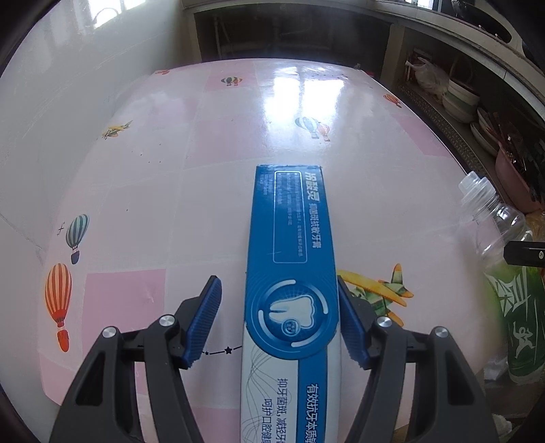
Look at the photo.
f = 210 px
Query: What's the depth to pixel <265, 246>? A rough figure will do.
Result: 110 millimeters
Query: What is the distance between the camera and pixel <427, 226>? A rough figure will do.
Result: 155 millimeters
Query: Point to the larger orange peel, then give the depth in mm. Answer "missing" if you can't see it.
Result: missing
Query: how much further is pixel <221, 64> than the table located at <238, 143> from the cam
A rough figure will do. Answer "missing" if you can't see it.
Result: 169 millimeters
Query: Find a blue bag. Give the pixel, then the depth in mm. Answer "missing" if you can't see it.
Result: missing
